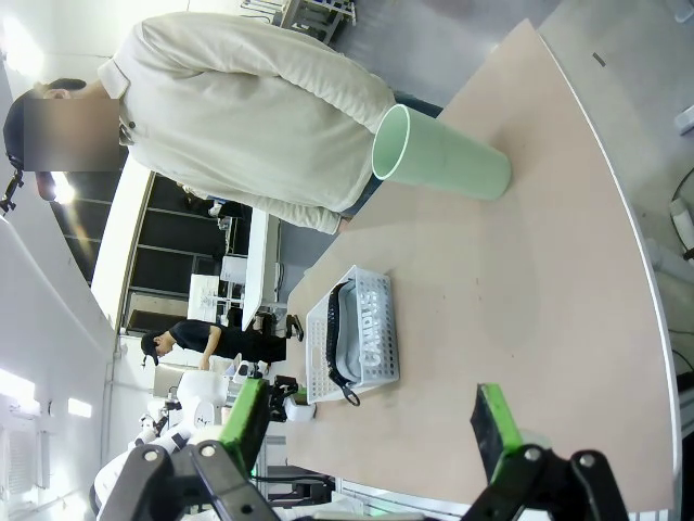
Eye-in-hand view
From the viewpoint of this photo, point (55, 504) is 301.0 centimetres away.
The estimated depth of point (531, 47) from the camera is 38.6 centimetres.
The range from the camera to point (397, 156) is 40.6 centimetres.
